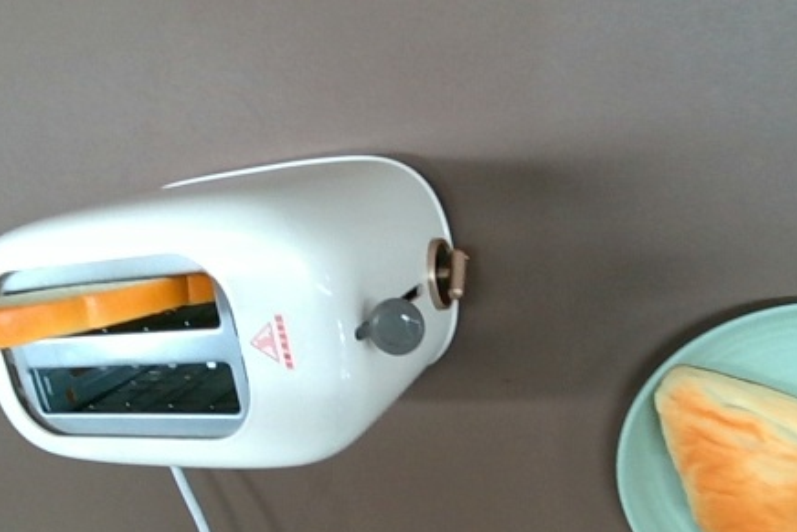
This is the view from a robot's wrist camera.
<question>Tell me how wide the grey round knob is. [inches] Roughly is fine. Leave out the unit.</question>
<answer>1</answer>
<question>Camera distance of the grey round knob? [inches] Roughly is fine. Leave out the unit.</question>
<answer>11</answer>
